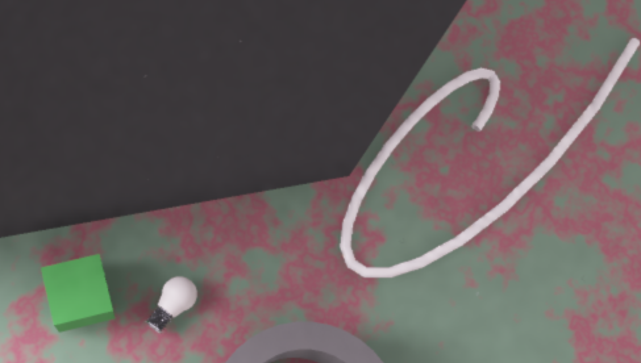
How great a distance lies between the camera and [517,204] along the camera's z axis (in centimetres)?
67.3

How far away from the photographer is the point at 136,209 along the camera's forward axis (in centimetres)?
62.5

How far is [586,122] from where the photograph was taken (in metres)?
0.688

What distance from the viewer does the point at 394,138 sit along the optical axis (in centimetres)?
66.5

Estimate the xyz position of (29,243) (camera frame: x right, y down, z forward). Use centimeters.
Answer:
(-17.2, 3.7, 62.1)

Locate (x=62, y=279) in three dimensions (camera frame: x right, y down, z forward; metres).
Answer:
(-0.144, 0.054, 0.586)

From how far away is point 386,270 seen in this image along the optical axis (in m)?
0.643

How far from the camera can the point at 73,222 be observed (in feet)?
2.043

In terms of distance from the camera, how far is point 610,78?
69.8 centimetres

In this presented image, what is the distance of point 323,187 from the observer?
65.7cm

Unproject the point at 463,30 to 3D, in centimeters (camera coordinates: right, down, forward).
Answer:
(9.2, -9.7, 69.8)

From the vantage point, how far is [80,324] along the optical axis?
60.2cm
